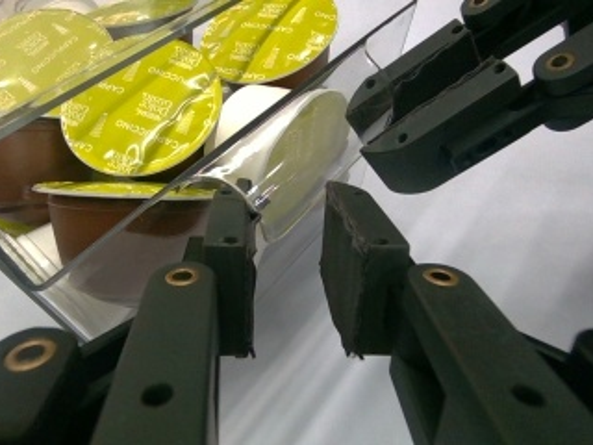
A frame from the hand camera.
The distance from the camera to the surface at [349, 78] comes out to 4.8 inches.
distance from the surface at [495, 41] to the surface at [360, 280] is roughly 3.7 inches
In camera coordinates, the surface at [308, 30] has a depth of 5.4 inches.
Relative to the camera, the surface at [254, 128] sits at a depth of 4.0 inches.
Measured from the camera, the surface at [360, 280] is 3.0 inches away.
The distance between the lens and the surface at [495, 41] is 5.0 inches.
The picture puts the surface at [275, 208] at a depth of 4.6 inches.
